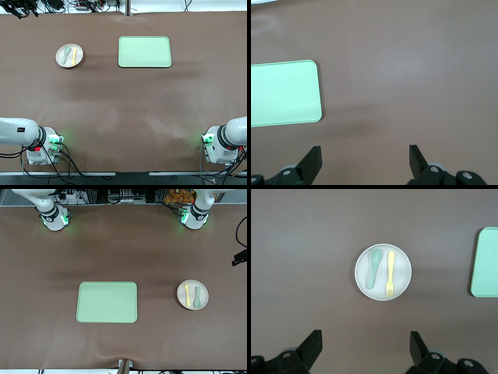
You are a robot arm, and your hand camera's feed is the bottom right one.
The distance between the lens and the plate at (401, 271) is 54.6 cm.
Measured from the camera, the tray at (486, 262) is 56.8 cm away.
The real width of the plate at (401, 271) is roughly 20.0 cm.
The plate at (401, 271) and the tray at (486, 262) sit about 33.3 cm from each other.
